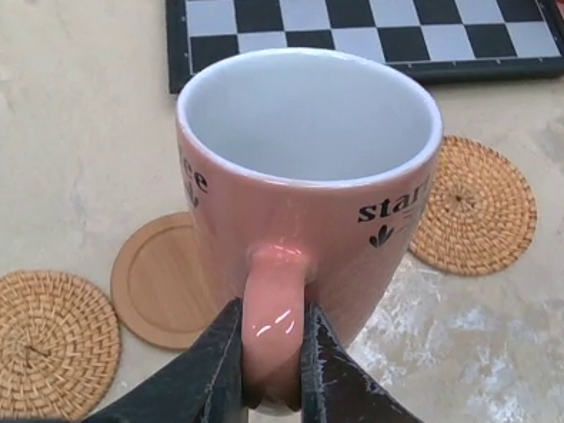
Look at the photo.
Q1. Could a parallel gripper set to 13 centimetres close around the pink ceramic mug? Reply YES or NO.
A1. YES

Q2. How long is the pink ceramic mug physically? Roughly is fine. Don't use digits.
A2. Nine centimetres

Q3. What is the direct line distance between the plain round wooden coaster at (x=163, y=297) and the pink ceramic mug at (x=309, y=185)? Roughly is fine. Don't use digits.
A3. Twenty-four centimetres

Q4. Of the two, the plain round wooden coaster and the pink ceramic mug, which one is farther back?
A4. The plain round wooden coaster

